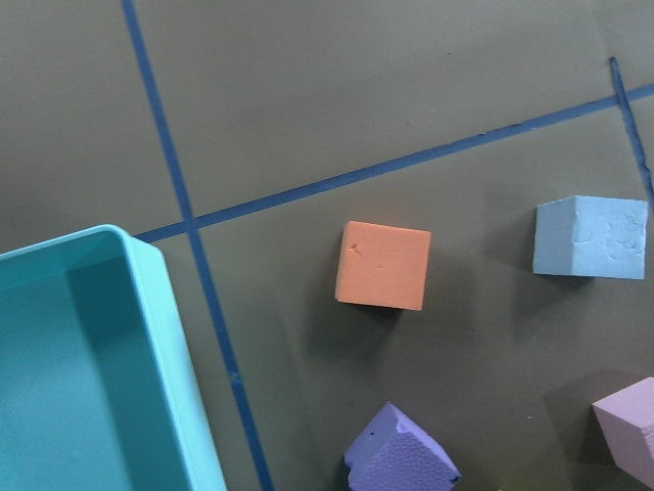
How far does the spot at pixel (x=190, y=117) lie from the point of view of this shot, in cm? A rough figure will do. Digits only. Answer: 41
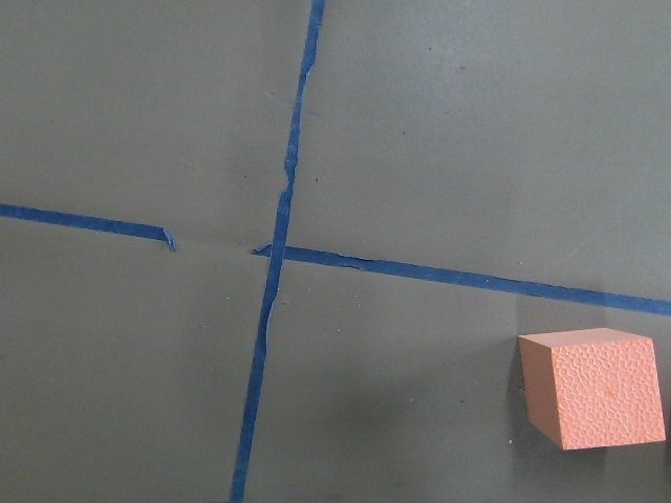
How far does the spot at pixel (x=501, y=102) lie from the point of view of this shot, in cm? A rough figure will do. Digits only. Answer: 35
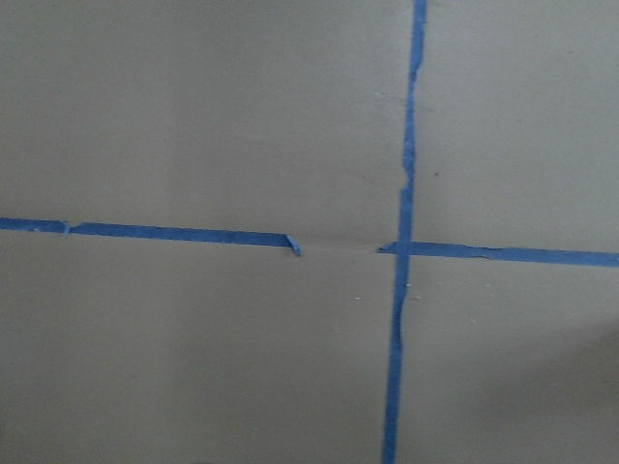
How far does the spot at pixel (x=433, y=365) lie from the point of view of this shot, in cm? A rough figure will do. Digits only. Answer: 33
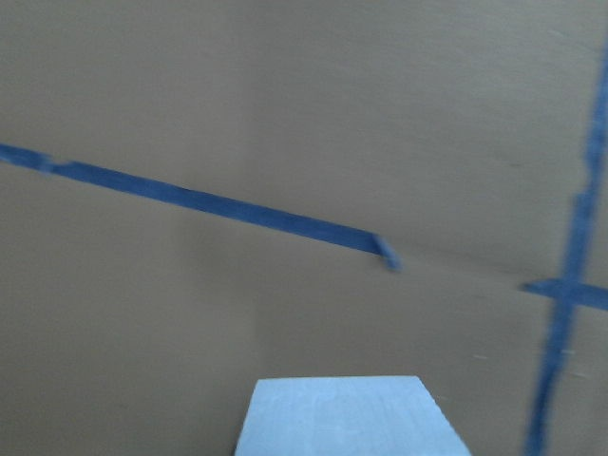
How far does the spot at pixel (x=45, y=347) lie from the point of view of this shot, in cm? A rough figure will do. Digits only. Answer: 23
